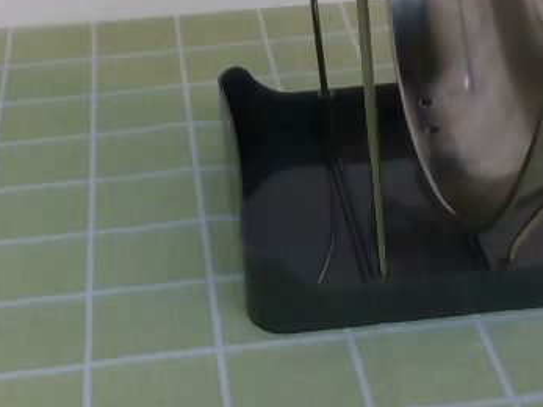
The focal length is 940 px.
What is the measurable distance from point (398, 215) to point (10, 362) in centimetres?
18.5

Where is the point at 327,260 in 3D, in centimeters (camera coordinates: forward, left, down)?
(41.1, -2.5, 2.5)

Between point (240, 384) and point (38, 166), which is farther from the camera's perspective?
point (38, 166)

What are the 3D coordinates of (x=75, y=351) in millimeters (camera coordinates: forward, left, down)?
(370, 77, 59)

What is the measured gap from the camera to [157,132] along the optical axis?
1.674 ft

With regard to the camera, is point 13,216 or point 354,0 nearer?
point 13,216

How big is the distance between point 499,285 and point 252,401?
10.9 centimetres

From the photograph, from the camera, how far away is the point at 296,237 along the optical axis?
0.427 meters

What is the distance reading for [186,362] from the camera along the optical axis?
36.2 centimetres

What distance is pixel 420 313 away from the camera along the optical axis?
37.5cm

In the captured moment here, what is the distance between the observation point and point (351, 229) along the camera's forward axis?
430mm

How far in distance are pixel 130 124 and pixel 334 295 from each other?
20.0 cm

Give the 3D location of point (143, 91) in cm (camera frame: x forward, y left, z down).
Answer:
(54.9, 7.4, -6.4)

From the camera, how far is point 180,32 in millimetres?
612

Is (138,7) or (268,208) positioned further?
(138,7)

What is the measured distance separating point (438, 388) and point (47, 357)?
152 millimetres

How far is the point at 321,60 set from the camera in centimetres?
55.4

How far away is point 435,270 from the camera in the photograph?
1.323ft

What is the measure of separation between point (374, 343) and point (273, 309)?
4.2 centimetres

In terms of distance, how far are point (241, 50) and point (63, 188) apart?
0.555 ft

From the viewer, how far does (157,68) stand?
57.3 centimetres
